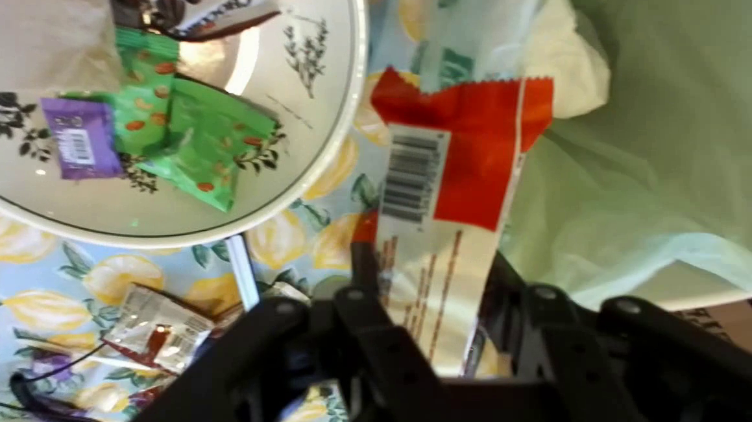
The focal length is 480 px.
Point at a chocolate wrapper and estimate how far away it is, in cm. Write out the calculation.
Pixel: (233, 9)
Opposite edges: (113, 12), (280, 12)
Span in the image = 280 − 113 = 167 px
Physical span ≈ 11.3 cm
Depth = focal length × physical span / span in the image = 480 × 11.3 / 167 = 32.5 cm
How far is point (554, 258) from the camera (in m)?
0.278
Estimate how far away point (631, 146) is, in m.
0.309
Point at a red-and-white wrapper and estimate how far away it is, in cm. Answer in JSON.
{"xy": [479, 153], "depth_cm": 13.6}
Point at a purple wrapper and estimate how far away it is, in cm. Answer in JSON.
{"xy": [76, 139], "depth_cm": 36.9}
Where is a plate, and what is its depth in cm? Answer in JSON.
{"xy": [0, 185], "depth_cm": 36.8}
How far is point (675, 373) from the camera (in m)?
0.114
